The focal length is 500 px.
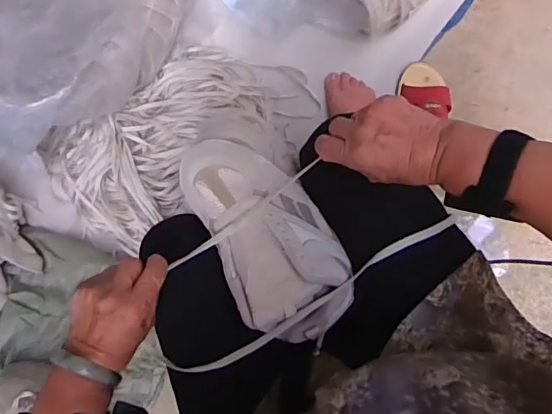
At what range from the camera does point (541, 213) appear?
36.3 cm

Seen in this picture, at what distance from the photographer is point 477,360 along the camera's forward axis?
345mm

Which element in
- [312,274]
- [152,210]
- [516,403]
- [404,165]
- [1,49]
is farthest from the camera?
[152,210]

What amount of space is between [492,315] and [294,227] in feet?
0.69

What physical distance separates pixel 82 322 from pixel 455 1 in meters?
0.82

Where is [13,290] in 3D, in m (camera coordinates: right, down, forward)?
(-0.510, 0.162, 0.970)

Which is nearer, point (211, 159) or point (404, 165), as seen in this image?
point (404, 165)

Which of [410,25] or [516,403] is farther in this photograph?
[410,25]

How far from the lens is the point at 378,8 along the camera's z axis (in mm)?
774

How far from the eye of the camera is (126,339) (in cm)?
44.2

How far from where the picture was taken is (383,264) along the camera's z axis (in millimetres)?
485

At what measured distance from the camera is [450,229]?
513 millimetres

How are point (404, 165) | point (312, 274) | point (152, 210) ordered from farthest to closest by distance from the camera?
point (152, 210)
point (312, 274)
point (404, 165)

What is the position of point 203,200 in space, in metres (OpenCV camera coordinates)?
(-0.074, -0.006, 0.506)

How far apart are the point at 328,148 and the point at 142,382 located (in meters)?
0.72

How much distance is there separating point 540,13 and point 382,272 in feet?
2.28

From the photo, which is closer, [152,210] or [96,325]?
[96,325]

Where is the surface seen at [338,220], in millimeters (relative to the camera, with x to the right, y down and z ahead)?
(100, 22, 794)

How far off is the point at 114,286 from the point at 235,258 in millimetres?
114

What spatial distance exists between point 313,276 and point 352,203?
33.4 centimetres

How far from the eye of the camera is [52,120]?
27.64 inches

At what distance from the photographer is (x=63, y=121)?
0.73 m

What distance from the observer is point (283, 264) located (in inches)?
18.71
